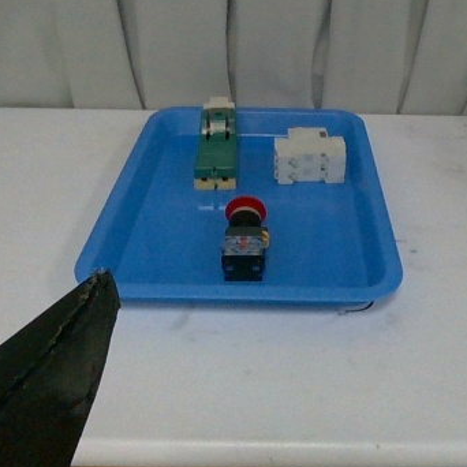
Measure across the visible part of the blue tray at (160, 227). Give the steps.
True size ~ 25.7 cm
Opposite edges: (107, 202), (385, 209)
Apparent size = sqrt((385 - 107)**2 + (209 - 202)**2) = 278 px
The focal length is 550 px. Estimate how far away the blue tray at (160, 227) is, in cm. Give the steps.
Depth = focal length * true size / apparent size = 550 * 25.7 / 278 = 50.8 cm
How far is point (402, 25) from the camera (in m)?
0.655
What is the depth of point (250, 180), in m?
0.600
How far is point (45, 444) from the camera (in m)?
0.078
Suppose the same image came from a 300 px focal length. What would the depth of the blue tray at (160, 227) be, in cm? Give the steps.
Depth = focal length * true size / apparent size = 300 * 25.7 / 278 = 27.7 cm
